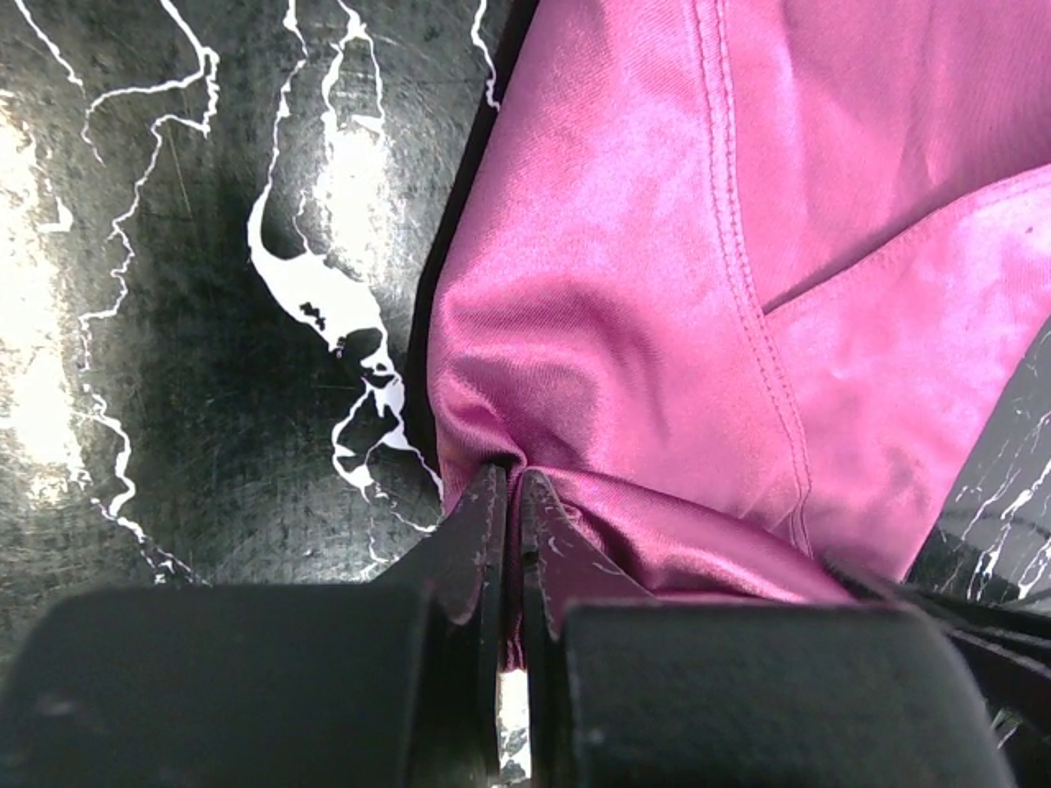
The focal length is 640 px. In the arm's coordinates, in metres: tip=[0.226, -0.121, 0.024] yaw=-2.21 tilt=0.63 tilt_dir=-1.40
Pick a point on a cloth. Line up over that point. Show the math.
Cloth: at (743, 299)
Where the gripper would land: (519, 482)
Gap right in the picture ≈ 0.073 m
Gap up in the picture ≈ 0.033 m
Picture right, in the arm's axes = (cos(yaw), sin(yaw)) = (cos(-2.21), sin(-2.21)) = (-0.597, -0.803)
Picture up, in the arm's axes = (-sin(yaw), cos(yaw)) = (0.803, -0.597)
Move = gap right · picture right + gap up · picture up = 0.073 · (-0.597, -0.803) + 0.033 · (0.803, -0.597) = (-0.017, -0.078) m
New position = tip + move = (0.226, -0.121) + (-0.017, -0.078) = (0.209, -0.199) m
Length of the move = √((-0.017)² + (-0.078)²) = 0.080 m
Lined up before the move (within 0.02 m)? 0.080 ≥ 0.02, so no
